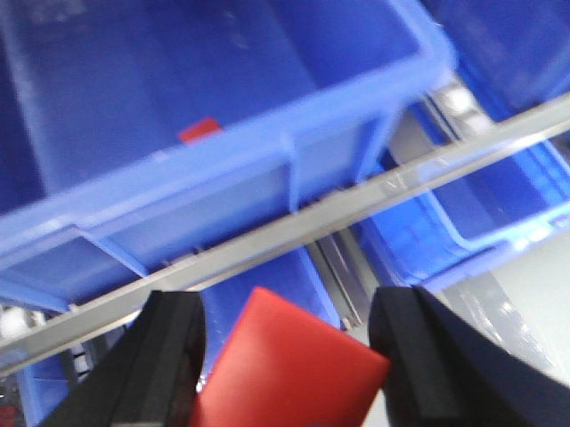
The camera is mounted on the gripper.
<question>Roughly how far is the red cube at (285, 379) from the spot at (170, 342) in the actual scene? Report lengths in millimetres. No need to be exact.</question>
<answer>approx. 26 mm</answer>
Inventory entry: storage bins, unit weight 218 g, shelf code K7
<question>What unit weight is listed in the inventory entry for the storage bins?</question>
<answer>218 g</answer>
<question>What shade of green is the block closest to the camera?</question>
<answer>It's red, not green.</answer>
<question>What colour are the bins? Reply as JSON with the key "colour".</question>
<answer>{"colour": "blue"}</answer>
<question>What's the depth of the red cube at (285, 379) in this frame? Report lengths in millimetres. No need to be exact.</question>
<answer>approx. 97 mm</answer>
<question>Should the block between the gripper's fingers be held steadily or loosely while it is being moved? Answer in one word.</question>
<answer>Steadily</answer>
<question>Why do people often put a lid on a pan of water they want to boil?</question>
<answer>A lid keeps heat in, so the water boils sooner.</answer>
